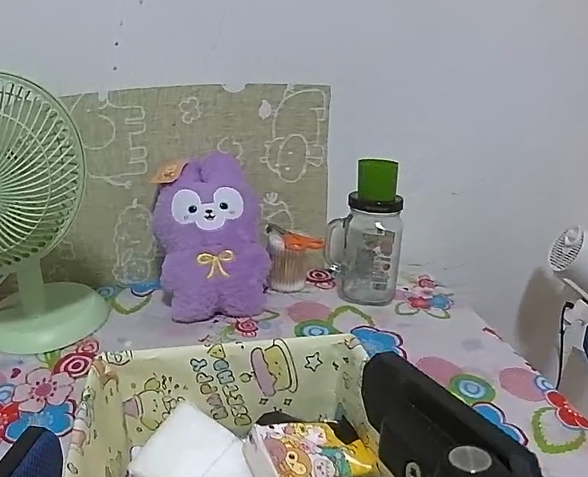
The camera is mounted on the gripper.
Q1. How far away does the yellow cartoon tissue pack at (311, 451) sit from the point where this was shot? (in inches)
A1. 10.4 inches

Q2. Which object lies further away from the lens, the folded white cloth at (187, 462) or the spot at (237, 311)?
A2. The spot at (237, 311)

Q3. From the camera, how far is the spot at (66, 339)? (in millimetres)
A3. 493 millimetres

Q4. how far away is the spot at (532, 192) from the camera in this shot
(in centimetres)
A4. 80.7 centimetres

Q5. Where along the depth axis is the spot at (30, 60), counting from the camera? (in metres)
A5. 0.536 metres

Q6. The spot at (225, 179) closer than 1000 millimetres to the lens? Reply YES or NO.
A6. YES

